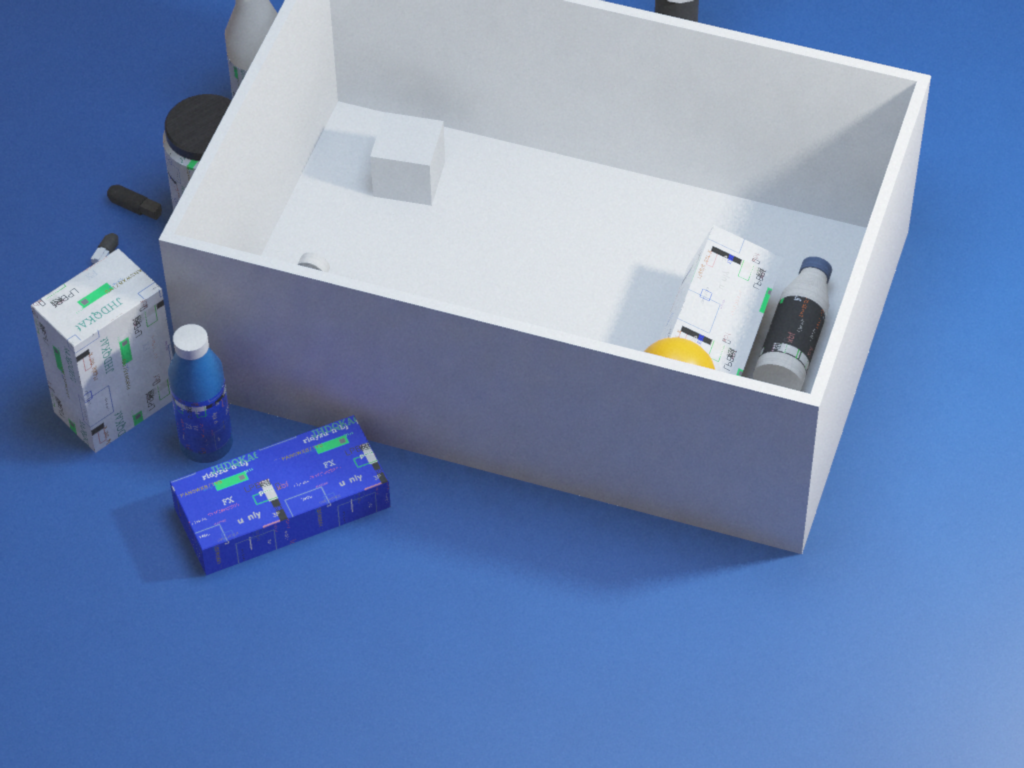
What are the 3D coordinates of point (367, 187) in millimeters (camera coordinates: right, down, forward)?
(-143, -194, 2951)

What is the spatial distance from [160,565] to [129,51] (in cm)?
64.4

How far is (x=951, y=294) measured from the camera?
2864 millimetres

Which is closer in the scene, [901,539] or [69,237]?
[901,539]

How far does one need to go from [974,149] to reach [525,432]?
0.61 m

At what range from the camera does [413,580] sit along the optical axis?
266.9cm

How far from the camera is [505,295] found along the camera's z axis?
9.400ft

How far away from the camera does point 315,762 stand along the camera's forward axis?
100.63 inches

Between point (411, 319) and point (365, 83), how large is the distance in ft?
1.52

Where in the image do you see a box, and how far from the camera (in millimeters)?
(105, 349), 2669 millimeters

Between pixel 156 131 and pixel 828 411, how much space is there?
2.638 ft

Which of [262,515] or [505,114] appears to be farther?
[505,114]

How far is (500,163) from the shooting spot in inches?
116.88

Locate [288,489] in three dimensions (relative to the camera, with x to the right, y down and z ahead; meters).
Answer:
(-0.201, 0.095, 2.681)

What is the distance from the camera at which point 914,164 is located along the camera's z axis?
2801mm

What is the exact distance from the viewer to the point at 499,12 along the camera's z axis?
2844 mm

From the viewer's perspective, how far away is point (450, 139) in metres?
2.99
